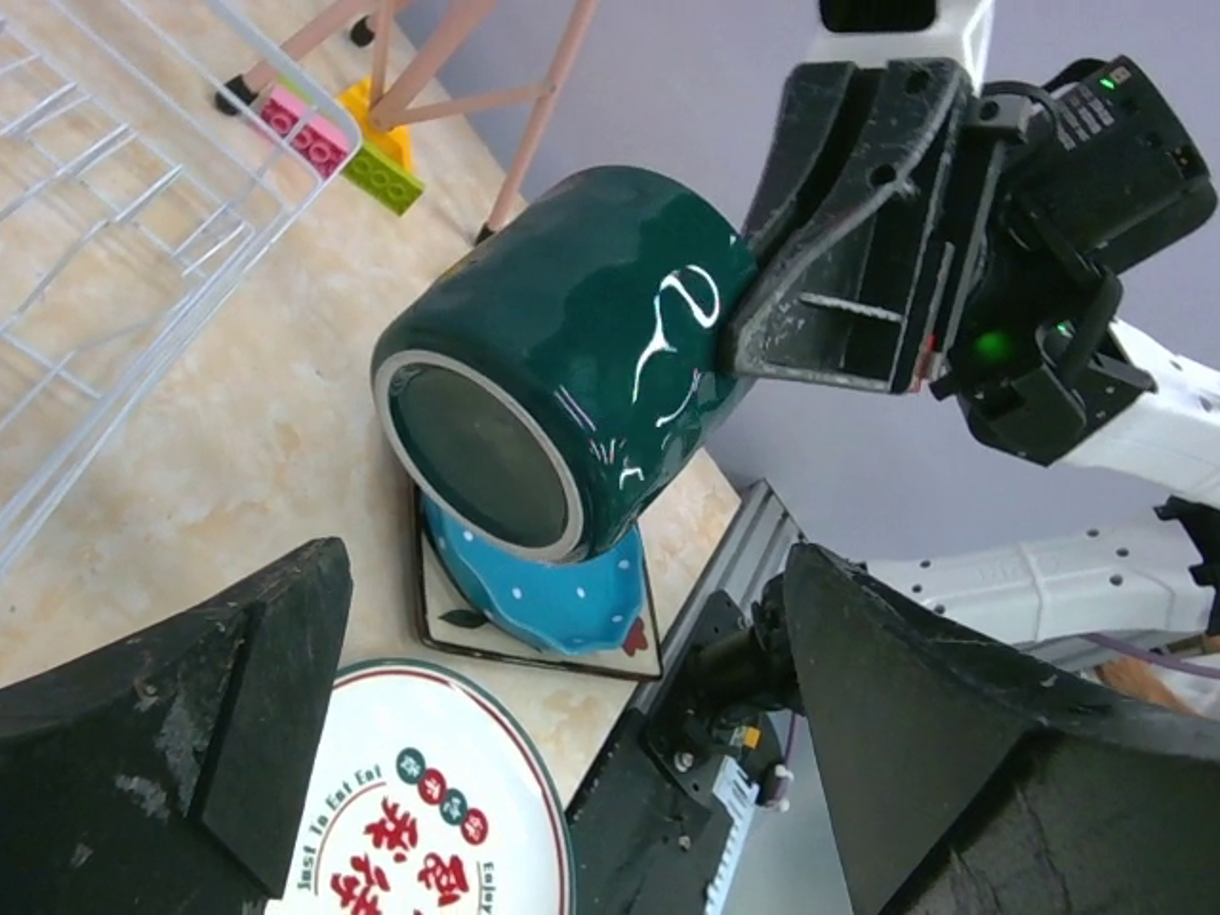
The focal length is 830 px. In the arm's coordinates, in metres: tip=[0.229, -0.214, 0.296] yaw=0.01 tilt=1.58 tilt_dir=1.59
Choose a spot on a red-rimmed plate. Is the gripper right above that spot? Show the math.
Red-rimmed plate: at (431, 828)
Spot straight below the gripper: (73, 876)
Gap right in the image ≈ 0.159 m
Gap up in the image ≈ 0.050 m
Image right, in the arm's axes = (cos(yaw), sin(yaw)) = (cos(0.01), sin(0.01)) = (1.000, 0.010)
Image up, in the arm's axes = (-sin(yaw), cos(yaw)) = (-0.010, 1.000)
Move = gap right · image right + gap up · image up = 0.159 · (1.000, 0.010) + 0.050 · (-0.010, 1.000) = (0.159, 0.052) m
Goal = tip + move = (0.229, -0.214) + (0.159, 0.052) = (0.388, -0.162) m
Distance to move = √(0.159² + 0.052²) = 0.167 m
Lined up (within 0.02 m)? 0.167 ≥ 0.02, so no
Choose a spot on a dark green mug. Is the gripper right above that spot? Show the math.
Dark green mug: at (555, 395)
Spot straight below the gripper: (73, 876)
Gap right in the image ≈ 0.005 m
Gap up in the image ≈ 0.051 m
Image right, in the arm's axes = (cos(yaw), sin(yaw)) = (cos(0.01), sin(0.01)) = (1.000, 0.010)
Image up, in the arm's axes = (-sin(yaw), cos(yaw)) = (-0.010, 1.000)
Move = gap right · image right + gap up · image up = 0.005 · (1.000, 0.010) + 0.051 · (-0.010, 1.000) = (0.004, 0.051) m
Goal = tip + move = (0.229, -0.214) + (0.004, 0.051) = (0.233, -0.163) m
Distance to move = √(0.004² + 0.051²) = 0.051 m
Lined up (within 0.02 m)? 0.051 ≥ 0.02, so no
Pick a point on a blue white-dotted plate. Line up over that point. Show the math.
Blue white-dotted plate: at (567, 609)
Spot straight below the gripper: (73, 876)
Gap right in the image ≈ 0.231 m
Gap up in the image ≈ 0.198 m
Image right, in the arm's axes = (cos(yaw), sin(yaw)) = (cos(0.01), sin(0.01)) = (1.000, 0.010)
Image up, in the arm's axes = (-sin(yaw), cos(yaw)) = (-0.010, 1.000)
Move = gap right · image right + gap up · image up = 0.231 · (1.000, 0.010) + 0.198 · (-0.010, 1.000) = (0.229, 0.200) m
Goal = tip + move = (0.229, -0.214) + (0.229, 0.200) = (0.458, -0.014) m
Distance to move = √(0.229² + 0.200²) = 0.304 m
Lined up already (within 0.02 m)? 0.304 ≥ 0.02, so no
